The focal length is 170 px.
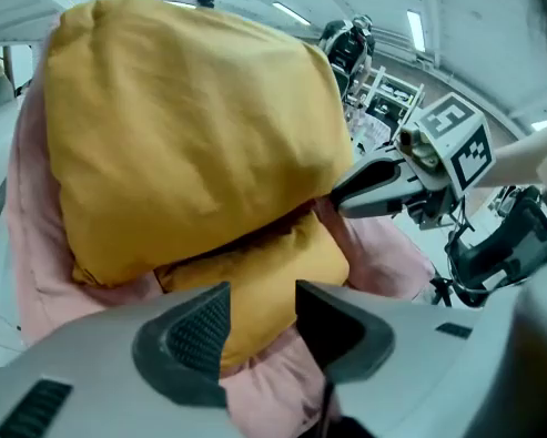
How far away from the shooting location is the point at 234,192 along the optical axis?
16.4cm

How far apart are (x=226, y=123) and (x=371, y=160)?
0.638 feet

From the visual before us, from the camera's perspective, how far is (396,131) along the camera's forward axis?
2821 millimetres

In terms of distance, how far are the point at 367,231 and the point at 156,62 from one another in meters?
0.439

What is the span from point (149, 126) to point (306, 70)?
25.8 cm

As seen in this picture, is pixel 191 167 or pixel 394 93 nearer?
pixel 191 167

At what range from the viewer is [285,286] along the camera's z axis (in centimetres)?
26.4

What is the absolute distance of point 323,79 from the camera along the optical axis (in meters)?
0.236

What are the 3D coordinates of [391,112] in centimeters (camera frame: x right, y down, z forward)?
(258.4, -221.2, 279.4)

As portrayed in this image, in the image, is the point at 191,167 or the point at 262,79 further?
the point at 262,79

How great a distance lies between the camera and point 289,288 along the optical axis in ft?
0.874

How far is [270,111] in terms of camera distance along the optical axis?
16.9 cm

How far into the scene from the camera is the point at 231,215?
0.172 metres

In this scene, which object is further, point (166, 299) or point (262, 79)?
point (262, 79)

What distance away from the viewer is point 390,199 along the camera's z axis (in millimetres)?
166

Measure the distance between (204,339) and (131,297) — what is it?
0.126m

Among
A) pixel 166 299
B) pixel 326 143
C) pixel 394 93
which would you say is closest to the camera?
pixel 166 299

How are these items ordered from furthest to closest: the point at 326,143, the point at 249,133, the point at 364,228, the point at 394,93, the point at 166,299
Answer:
the point at 394,93 > the point at 364,228 > the point at 326,143 > the point at 249,133 > the point at 166,299

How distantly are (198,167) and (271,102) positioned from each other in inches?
4.63

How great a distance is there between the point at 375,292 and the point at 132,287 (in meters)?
0.443

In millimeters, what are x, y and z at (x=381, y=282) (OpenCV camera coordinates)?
(237, 143, 332)

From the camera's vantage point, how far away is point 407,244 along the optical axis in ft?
1.045

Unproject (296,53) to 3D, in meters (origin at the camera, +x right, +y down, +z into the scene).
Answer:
(0.045, -0.274, 0.202)
